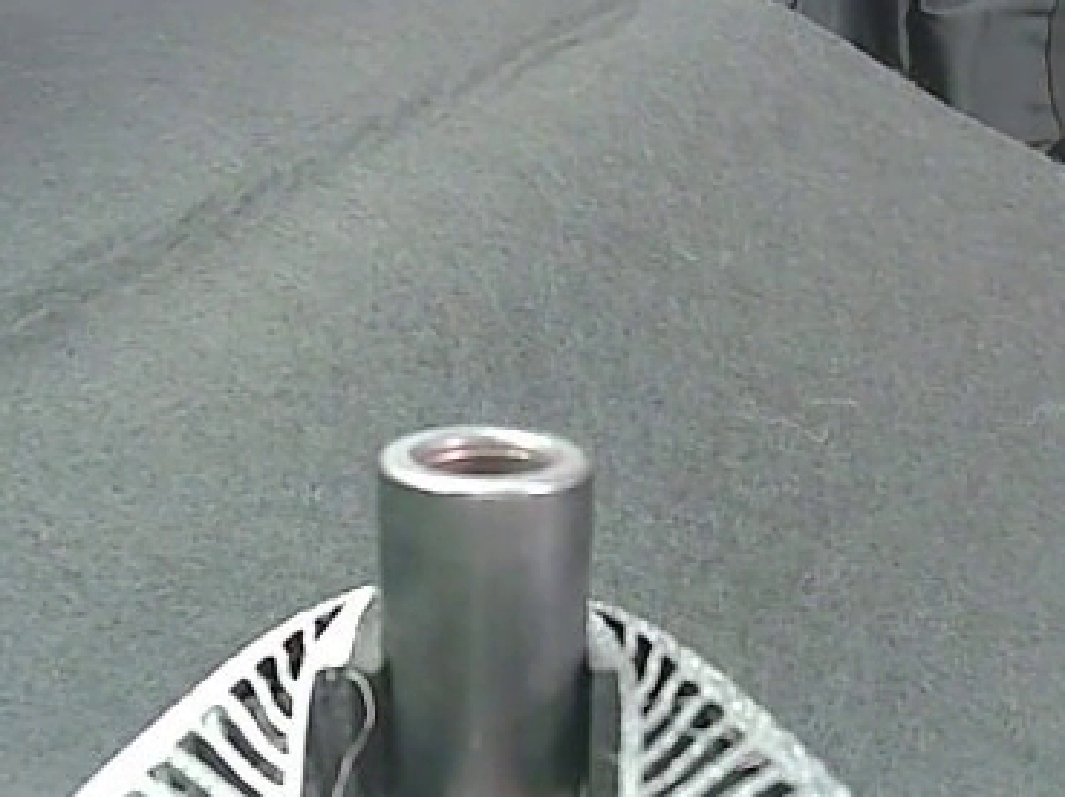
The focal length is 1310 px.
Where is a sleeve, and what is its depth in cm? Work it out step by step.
Position in the image: (486, 587)
Endpoints: (382, 643), (587, 648)
Apparent size = sqrt((587 - 382)^2 + (648 - 643)^2) = 205 px
True size ≈ 1.9 cm
Depth = focal length * true size / apparent size = 1310 * 1.9 / 205 = 12.1 cm
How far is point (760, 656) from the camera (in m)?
0.278
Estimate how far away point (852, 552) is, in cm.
30.2
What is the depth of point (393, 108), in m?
0.395
